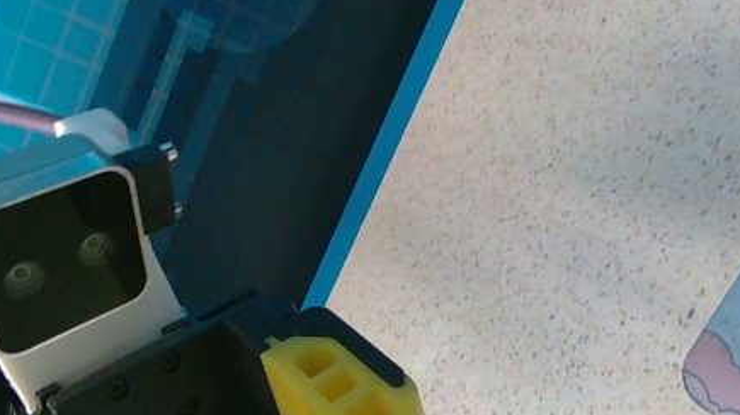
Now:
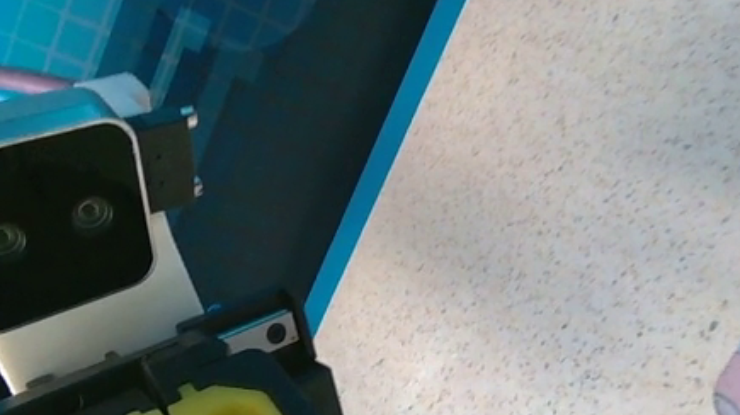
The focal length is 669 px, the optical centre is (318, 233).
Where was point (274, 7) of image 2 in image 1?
[275, 10]
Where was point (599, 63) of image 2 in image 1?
[588, 64]
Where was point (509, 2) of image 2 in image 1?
[503, 5]
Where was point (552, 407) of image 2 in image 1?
[539, 394]
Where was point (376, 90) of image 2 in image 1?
[375, 92]
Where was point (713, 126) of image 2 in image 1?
[694, 123]
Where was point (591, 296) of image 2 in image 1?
[577, 288]
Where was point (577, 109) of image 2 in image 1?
[566, 108]
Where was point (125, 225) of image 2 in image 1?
moved
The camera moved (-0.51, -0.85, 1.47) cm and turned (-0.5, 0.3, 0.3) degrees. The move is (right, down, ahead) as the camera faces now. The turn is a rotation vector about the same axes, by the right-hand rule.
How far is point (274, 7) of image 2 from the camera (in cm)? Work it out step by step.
In image 1: (275, 10)
Lens distortion: small
Corrected for the turn = (275, 10) rotated by (0.5, -0.3, -0.3) degrees = (270, 4)
Shift in x = 270 − 274 = -4 px, too small to triangulate
Depth by eye ≈ 67.9 cm
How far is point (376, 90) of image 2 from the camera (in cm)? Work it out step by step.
In image 1: (375, 92)
Lens distortion: small
Corrected for the turn = (375, 92) rotated by (0.5, -0.3, -0.3) degrees = (371, 86)
Shift in x = 371 − 376 = -5 px, too small to triangulate
Depth by eye ≈ 74.0 cm
